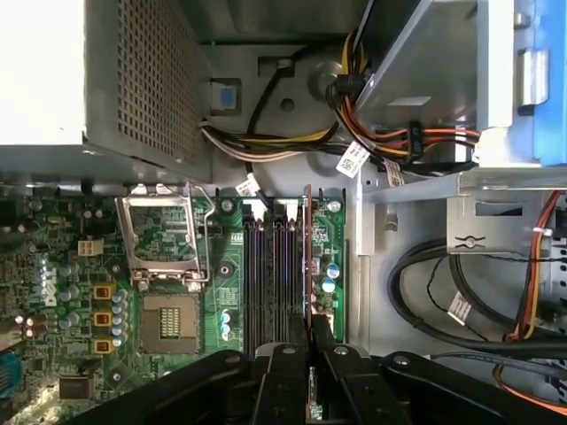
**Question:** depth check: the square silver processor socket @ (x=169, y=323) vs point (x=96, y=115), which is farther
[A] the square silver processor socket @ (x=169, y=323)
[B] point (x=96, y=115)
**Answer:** A

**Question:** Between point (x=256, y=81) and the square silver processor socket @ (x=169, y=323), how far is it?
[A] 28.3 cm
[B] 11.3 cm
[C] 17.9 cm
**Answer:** C

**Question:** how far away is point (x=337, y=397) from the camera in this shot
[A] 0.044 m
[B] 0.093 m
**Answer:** B

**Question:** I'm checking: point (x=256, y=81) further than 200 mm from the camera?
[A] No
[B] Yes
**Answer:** B

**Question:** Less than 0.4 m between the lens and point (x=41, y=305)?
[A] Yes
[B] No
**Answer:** A

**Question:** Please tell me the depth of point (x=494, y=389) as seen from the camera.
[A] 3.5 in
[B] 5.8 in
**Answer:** A

